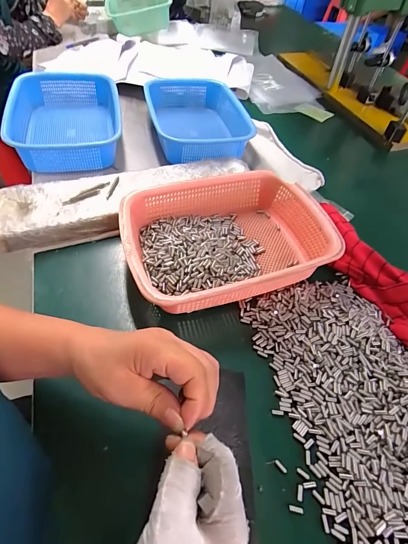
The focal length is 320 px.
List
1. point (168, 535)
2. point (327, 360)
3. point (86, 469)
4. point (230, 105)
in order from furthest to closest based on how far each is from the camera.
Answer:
point (230, 105)
point (327, 360)
point (86, 469)
point (168, 535)

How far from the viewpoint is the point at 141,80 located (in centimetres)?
82.3

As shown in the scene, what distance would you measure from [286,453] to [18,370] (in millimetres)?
282

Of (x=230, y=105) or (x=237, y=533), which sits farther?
(x=230, y=105)

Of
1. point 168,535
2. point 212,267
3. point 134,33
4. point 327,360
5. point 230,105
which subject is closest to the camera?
point 168,535

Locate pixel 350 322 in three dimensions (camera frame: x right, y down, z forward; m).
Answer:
(0.197, 0.066, 0.439)

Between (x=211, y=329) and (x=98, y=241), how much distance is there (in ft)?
0.745

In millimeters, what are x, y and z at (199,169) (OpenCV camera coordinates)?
(-9, -195, 587)

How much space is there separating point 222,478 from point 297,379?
20.5cm

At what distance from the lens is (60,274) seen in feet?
1.505

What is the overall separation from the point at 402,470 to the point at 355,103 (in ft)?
2.942

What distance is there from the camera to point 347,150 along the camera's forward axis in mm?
767

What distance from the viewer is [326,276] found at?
51.7 centimetres

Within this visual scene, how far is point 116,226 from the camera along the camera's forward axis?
51.0 centimetres

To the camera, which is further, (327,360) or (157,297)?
(327,360)

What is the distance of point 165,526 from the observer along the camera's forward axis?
0.201 m

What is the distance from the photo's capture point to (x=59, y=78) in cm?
67.5

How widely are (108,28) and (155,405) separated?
1.262 metres

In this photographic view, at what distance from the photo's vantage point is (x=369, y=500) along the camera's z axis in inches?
13.03

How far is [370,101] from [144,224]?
77.3 centimetres

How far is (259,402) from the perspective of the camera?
1.266ft

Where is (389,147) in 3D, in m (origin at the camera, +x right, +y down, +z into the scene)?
(0.456, -0.308, 0.768)
